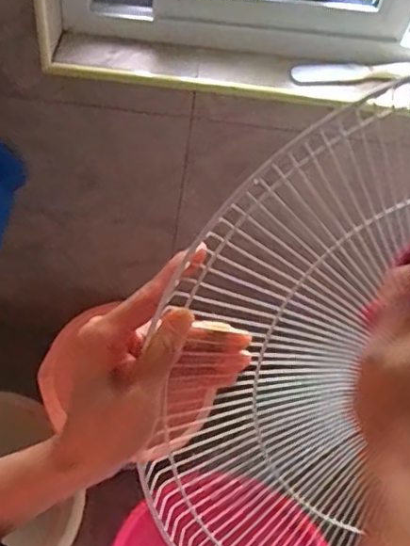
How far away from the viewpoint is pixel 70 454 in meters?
0.329

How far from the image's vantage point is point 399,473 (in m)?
0.343

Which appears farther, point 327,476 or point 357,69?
point 357,69

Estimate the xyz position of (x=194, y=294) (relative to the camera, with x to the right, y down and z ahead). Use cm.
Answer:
(-0.7, 1.2, 34.4)

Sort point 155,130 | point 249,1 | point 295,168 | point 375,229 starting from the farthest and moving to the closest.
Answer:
point 155,130
point 249,1
point 375,229
point 295,168

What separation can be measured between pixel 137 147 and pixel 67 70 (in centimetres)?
25.4

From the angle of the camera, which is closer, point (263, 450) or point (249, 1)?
point (263, 450)

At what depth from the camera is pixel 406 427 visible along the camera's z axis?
34.8 centimetres

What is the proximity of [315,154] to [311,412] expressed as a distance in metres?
0.193

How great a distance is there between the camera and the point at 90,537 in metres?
1.289

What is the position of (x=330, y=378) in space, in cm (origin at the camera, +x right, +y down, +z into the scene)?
(8.6, 7.4, 41.1)

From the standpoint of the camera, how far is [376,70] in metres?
0.994

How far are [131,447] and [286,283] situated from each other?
0.139m

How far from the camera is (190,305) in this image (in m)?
0.346

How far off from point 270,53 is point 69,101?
363mm

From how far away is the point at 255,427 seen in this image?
41.1 cm

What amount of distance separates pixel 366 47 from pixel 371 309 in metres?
0.713

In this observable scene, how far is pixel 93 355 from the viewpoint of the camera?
32.7cm

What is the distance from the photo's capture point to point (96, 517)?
1.304 m

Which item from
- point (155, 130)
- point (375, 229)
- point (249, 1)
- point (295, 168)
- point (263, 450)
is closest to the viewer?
point (295, 168)

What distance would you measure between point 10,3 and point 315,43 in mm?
498

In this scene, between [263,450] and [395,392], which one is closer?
[395,392]

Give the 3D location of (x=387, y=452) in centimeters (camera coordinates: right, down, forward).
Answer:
(10.5, 10.4, 34.8)
